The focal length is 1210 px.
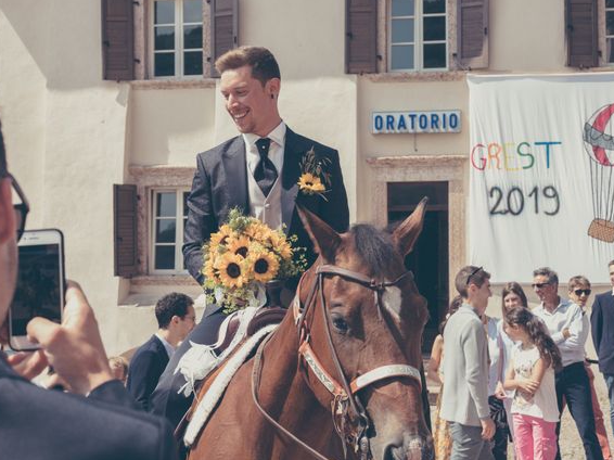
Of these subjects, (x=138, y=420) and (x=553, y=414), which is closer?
(x=138, y=420)

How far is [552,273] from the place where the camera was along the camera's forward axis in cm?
1169

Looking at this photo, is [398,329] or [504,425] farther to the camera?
[504,425]

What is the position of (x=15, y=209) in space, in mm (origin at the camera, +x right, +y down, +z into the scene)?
(-458, -32, 1904)

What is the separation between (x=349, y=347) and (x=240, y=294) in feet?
3.85

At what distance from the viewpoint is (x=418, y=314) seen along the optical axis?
451cm

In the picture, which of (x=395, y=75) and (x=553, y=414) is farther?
(x=395, y=75)

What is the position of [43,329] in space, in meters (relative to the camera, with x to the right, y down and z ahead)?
(-0.45, 0.17, 2.06)

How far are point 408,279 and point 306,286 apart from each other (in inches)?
19.6

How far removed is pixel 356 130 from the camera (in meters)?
20.3

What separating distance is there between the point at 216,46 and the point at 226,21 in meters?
0.46

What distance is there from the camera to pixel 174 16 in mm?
21680

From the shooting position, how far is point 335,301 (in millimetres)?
4576

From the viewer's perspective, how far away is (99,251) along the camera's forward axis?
21.3m

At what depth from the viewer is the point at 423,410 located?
4.51m

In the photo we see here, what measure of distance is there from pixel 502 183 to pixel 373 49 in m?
3.14

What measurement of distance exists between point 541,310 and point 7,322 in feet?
34.1

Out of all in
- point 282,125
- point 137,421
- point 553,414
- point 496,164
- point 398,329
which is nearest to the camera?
point 137,421

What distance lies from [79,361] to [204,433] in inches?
124

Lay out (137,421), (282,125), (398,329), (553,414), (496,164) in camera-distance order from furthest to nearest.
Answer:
(496,164), (553,414), (282,125), (398,329), (137,421)

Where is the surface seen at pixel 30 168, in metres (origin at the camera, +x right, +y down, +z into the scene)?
(-4.98, -1.10, 21.82)

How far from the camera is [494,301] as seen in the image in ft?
65.2

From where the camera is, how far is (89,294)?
21.3 m
